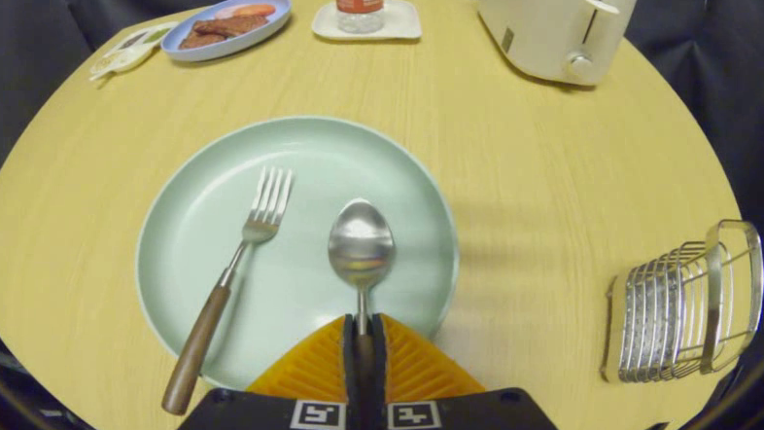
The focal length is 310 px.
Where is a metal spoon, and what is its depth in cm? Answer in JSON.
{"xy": [363, 242], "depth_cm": 18.3}
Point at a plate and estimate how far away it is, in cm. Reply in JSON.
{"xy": [225, 48], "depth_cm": 33.1}
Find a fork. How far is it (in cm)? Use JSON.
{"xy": [267, 208], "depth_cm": 21.7}
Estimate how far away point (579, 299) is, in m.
0.170
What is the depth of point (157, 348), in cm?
15.3
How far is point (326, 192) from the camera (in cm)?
22.5
